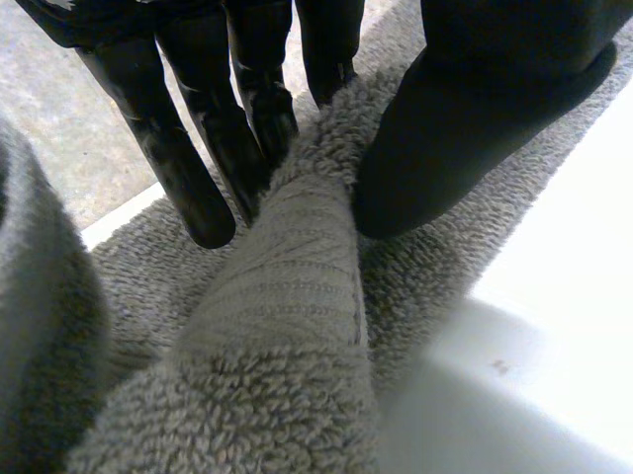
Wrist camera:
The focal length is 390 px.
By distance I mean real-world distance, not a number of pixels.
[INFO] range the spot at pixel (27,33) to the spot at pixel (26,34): 0.2 centimeters
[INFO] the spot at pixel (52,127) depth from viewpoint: 52.5 centimeters
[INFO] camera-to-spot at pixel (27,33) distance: 49.5 centimeters
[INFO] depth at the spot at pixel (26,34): 49.4 centimeters
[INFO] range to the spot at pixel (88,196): 56.2 centimeters
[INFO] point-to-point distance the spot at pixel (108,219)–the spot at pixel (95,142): 11.3 centimeters
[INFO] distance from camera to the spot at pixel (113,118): 56.3 centimeters
